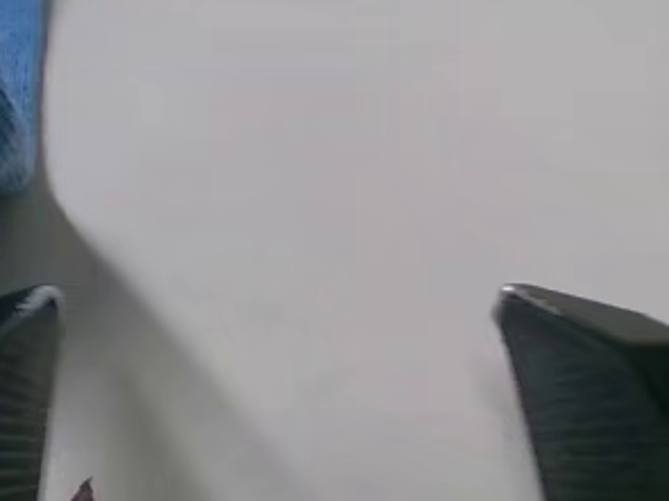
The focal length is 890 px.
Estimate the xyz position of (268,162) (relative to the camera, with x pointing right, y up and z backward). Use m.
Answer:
(-0.012, 0.016, -0.156)

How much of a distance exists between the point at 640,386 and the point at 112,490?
0.248 feet

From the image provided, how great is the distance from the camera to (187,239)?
0.480 ft

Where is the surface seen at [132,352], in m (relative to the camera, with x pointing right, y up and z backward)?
(-0.031, -0.016, -0.134)

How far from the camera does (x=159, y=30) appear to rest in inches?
6.80

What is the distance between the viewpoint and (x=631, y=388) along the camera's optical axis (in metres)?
0.078

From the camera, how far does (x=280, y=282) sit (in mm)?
143

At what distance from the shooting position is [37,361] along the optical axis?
10.1 centimetres

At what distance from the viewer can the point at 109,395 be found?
0.427 ft

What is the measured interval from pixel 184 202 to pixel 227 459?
46mm

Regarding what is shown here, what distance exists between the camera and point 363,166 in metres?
0.157

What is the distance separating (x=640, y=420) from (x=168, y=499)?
0.070 meters

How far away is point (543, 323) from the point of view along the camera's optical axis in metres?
0.103

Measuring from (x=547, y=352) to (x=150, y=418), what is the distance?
0.059 meters

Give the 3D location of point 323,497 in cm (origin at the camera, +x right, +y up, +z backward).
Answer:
(-0.2, -3.4, -12.4)

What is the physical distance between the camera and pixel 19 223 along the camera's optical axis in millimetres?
145
